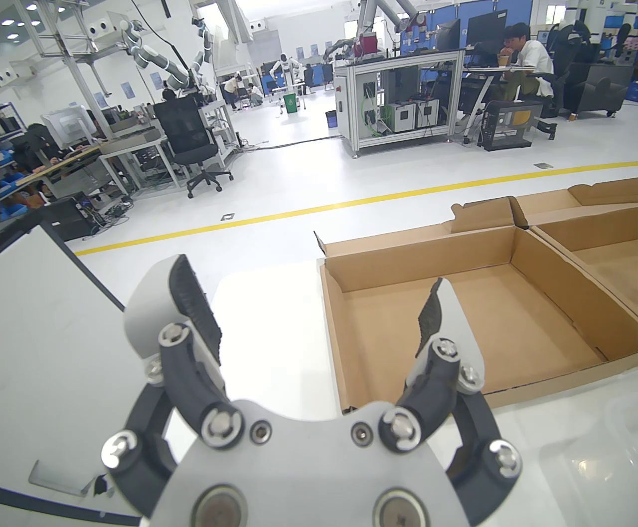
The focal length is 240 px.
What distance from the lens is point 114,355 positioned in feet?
1.577

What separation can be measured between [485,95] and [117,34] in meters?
4.893

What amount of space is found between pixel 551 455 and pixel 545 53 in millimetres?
3805

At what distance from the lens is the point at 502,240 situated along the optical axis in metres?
0.369

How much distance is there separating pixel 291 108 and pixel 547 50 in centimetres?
456.6

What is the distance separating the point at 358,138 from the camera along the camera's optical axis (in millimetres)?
2769

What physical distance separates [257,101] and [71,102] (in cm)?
379.2

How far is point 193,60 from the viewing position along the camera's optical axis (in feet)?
11.484

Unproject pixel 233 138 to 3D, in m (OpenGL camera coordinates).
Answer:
(-1.292, 2.144, -3.928)

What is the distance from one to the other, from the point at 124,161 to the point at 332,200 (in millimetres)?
3106

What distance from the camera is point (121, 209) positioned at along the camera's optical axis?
9.614 ft

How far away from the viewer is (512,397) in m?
0.212

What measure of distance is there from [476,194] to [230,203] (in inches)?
89.96

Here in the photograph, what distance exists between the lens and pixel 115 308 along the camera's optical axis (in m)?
0.518

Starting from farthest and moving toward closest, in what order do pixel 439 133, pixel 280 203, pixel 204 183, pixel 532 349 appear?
pixel 204 183, pixel 439 133, pixel 280 203, pixel 532 349

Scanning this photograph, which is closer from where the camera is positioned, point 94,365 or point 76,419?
point 76,419

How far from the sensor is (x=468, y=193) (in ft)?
6.218

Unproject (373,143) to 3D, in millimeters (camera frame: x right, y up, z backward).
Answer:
(754, 1471, -2817)

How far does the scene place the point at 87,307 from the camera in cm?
44.8

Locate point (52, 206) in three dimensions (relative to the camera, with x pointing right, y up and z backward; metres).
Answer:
(-2.804, 0.659, -2.388)

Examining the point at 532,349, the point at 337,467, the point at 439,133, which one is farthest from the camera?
the point at 439,133

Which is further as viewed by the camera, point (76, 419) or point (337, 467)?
point (76, 419)

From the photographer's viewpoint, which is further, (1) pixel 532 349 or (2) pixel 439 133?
(2) pixel 439 133
